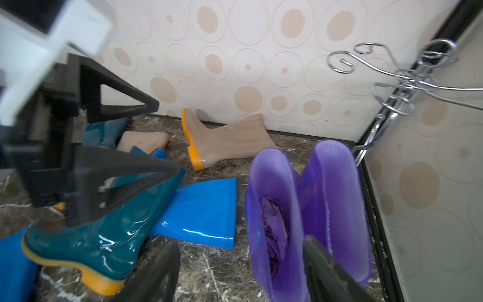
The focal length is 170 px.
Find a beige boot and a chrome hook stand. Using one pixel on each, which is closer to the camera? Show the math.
Beige boot: at (237, 140), depth ~ 56.0 cm
Chrome hook stand: at (416, 81), depth ~ 40.9 cm
Depths: 40.9 < 56.0
Closer: chrome hook stand
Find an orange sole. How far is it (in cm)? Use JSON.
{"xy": [104, 285], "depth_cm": 33.1}
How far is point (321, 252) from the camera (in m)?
0.077
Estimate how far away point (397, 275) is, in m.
0.409
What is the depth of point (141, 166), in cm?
13.5
